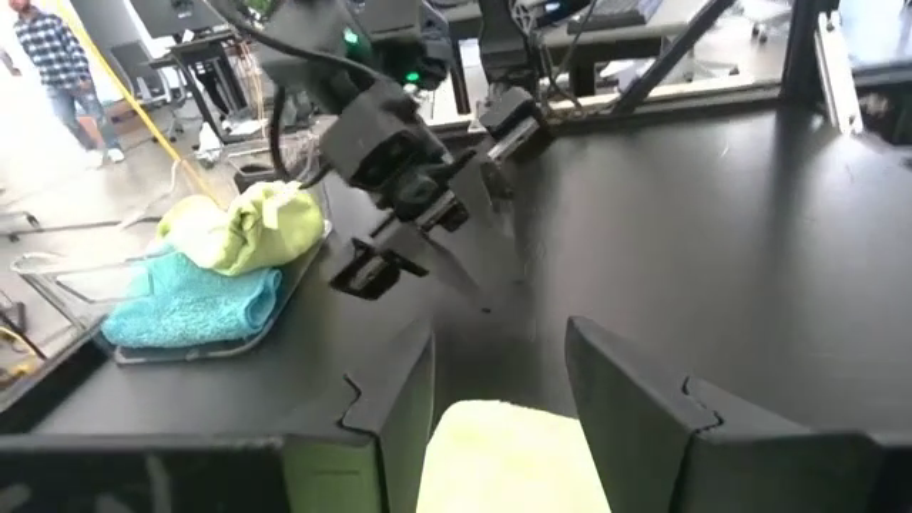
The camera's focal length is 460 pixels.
**Relative to the gripper, is the turquoise towel seen at column 204, row 307 on the left? True or false?**
true

**Still short of the green towel seen at column 251, row 237 after the jaws advance 20 cm straight ahead? True or false?**
true

**Estimate depth: the turquoise towel seen at column 204, row 307. [cm] Use a full sentence.**
The depth of the turquoise towel seen at column 204, row 307 is 38.6 cm.

**I need to line up with the green towel seen at column 251, row 237. How far sideways (cm)? Use a full sentence.**
The TCP must translate sideways to align with the green towel seen at column 251, row 237, by 19.3 cm to the left.

